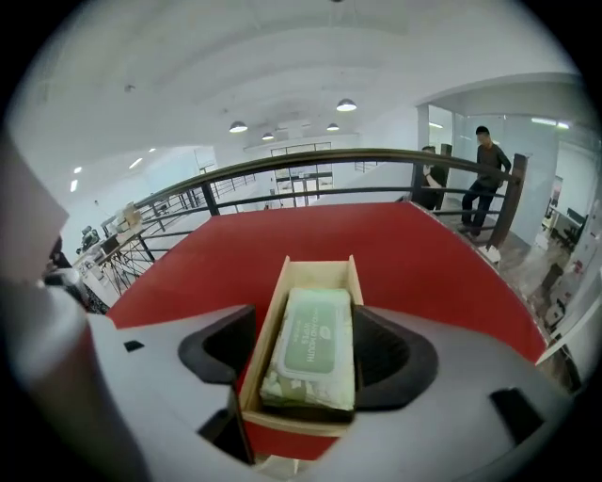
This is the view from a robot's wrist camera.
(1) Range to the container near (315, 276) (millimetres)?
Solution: 264
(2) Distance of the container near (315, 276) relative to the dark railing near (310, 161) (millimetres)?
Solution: 688
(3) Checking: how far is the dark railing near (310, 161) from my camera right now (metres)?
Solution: 0.737
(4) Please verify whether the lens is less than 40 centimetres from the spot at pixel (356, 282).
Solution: Yes
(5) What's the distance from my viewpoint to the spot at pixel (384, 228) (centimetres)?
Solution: 47.4
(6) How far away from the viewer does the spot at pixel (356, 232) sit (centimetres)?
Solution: 47.7
